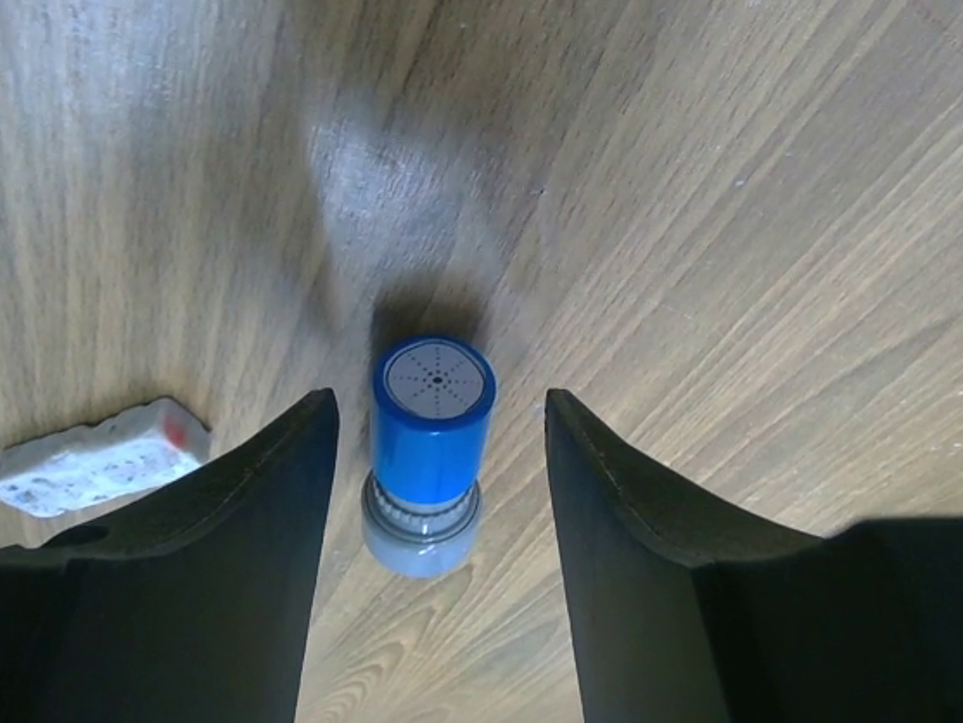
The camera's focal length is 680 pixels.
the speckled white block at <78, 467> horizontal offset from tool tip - Left 91 mm
